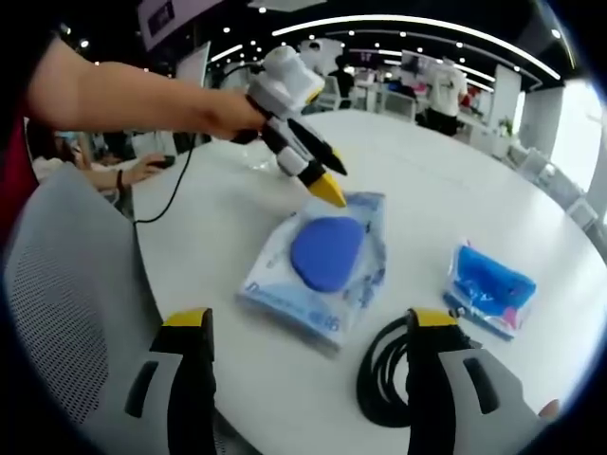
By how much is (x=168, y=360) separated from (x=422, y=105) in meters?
3.026

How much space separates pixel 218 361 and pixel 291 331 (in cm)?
7.4

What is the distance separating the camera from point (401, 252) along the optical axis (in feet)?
0.760

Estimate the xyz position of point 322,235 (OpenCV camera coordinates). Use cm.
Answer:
(1.8, 1.4, 23.9)

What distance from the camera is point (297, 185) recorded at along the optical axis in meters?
0.353

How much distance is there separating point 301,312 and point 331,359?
5.1 centimetres

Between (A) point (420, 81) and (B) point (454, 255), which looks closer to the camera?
(B) point (454, 255)

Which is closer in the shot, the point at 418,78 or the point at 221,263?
the point at 221,263

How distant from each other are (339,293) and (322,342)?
0.168 ft

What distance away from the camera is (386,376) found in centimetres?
11.8

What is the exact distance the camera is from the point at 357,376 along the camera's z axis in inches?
5.01

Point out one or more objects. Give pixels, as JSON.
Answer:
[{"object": "thin black cord", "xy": [177, 184]}, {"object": "blue packet", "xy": [488, 288]}, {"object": "cable", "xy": [385, 378]}]

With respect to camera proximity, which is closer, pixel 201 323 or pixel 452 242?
pixel 201 323

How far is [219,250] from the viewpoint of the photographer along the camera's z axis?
235mm

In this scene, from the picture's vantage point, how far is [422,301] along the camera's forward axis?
6.98 inches

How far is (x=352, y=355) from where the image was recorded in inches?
5.60

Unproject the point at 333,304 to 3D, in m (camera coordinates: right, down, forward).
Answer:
(0.024, 0.075, 0.175)

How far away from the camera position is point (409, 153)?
51.1 cm
